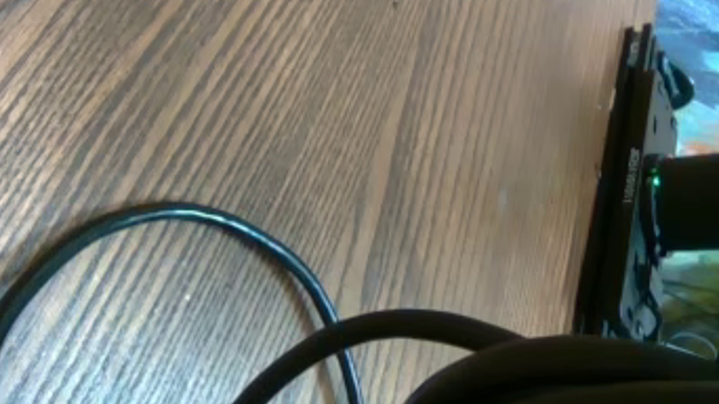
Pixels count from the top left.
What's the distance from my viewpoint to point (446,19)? 30.4 centimetres
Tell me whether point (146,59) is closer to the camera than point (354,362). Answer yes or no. yes
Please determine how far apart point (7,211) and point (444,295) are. 17.9 centimetres
